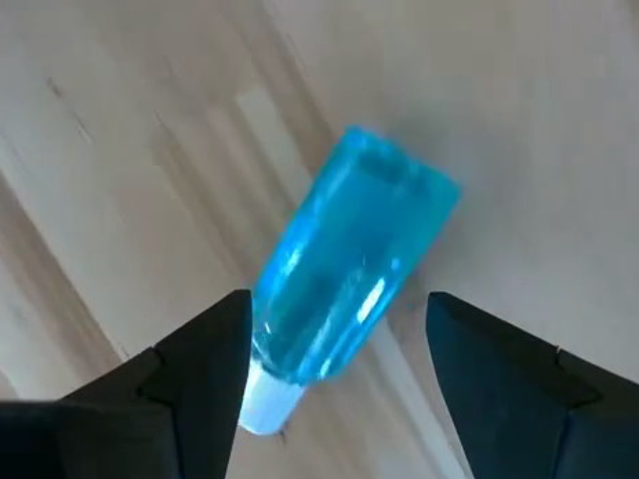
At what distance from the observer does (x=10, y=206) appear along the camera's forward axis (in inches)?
5.58

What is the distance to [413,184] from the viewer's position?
0.389 feet

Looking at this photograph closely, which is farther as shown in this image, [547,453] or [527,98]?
[527,98]

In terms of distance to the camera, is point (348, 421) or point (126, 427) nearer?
point (126, 427)

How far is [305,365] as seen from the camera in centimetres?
12.4

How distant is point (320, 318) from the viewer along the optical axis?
0.400 ft

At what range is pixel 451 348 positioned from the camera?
0.091m

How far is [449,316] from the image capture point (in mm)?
91

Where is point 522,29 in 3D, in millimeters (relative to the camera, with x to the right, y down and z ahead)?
(55, -57, 124)

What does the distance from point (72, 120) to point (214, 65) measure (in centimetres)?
4.8

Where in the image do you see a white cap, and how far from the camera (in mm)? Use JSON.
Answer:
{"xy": [268, 401], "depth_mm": 131}

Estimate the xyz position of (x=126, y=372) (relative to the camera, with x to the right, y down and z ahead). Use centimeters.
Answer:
(-2.9, 2.0, 6.6)

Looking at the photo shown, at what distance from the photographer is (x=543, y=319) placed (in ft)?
0.468

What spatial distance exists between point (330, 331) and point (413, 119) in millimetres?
65

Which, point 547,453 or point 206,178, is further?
point 206,178

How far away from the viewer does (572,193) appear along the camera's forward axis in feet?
0.438

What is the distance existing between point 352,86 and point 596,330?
107 mm

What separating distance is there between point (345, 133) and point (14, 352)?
139 millimetres
